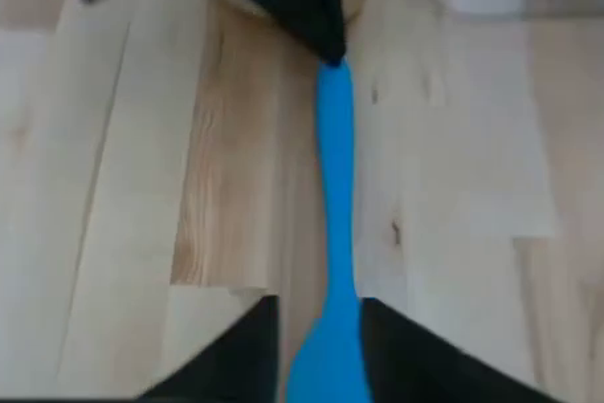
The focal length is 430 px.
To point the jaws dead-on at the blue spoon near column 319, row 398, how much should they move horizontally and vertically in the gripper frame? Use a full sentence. In the gripper's own frame, pointing the fingers straight at the blue spoon near column 319, row 398 calls for a shift of 6 mm to the right and 66 mm down.
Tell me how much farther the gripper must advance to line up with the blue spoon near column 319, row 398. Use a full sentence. To be level with the blue spoon near column 319, row 398, the gripper must still advance 46 mm.
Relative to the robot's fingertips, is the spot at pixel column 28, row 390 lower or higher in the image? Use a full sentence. The spot at pixel column 28, row 390 is lower in the image.
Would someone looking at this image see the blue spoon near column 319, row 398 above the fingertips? No.
